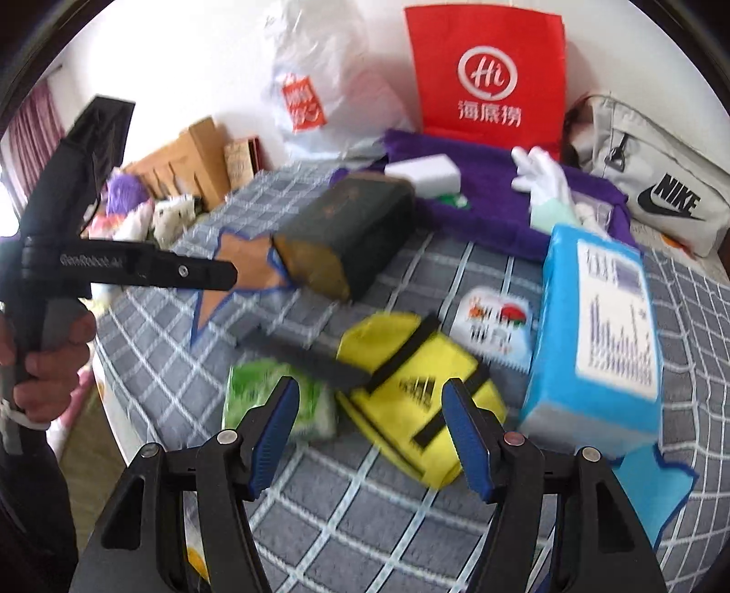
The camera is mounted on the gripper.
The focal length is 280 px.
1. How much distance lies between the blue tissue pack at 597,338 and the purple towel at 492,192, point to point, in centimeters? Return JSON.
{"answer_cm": 26.0}
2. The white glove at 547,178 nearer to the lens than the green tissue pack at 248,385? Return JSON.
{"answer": false}
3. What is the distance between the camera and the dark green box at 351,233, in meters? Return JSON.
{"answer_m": 0.202}
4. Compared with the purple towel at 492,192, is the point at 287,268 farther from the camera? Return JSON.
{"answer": false}
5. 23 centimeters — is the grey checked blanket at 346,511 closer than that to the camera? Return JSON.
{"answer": true}
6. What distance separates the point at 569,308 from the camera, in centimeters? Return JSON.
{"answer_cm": 13.5}
